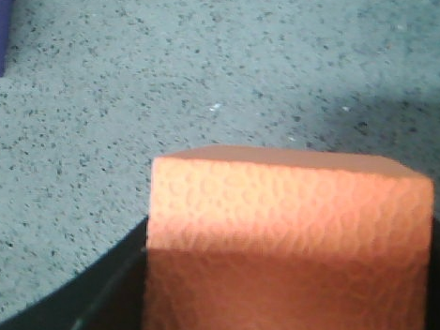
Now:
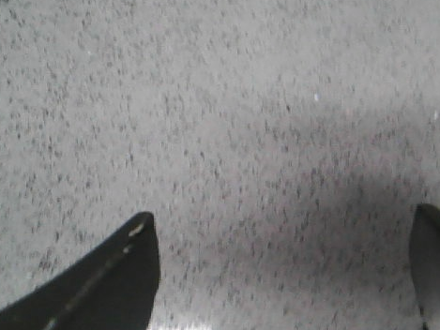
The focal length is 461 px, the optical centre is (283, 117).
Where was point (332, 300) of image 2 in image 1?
out of view
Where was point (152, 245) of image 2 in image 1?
on the gripper
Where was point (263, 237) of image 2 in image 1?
out of view
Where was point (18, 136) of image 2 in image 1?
out of view
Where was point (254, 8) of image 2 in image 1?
out of view
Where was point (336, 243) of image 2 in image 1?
out of view
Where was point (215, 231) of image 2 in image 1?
out of view
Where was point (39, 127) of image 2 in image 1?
out of view
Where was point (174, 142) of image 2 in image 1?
out of view
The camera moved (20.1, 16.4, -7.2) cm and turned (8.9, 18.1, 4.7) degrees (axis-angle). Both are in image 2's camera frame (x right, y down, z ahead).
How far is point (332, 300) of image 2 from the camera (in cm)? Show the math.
Match in image 1: out of view, so can't triangulate
Estimated depth ≈ 25.7 cm
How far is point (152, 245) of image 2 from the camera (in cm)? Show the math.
Match in image 1: it moves with the camera, so can't triangulate
Estimated depth ≈ 10.4 cm
